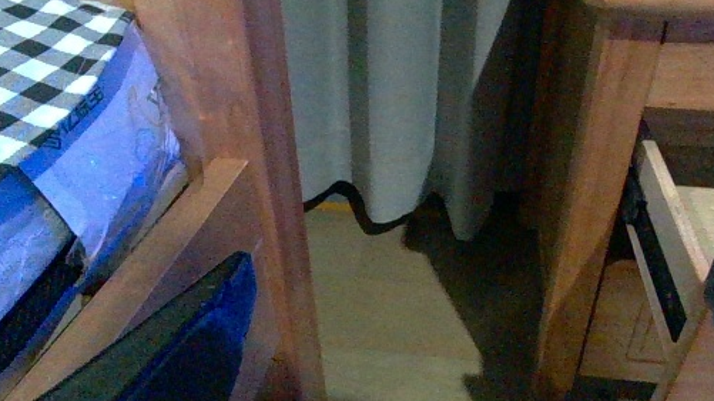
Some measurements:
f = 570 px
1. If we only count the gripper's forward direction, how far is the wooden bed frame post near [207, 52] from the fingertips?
Approx. 0.216 m
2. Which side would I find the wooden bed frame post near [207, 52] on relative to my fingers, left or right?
Left
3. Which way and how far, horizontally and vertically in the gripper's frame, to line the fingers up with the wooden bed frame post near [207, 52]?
Left by 0.127 m; down by 0.034 m
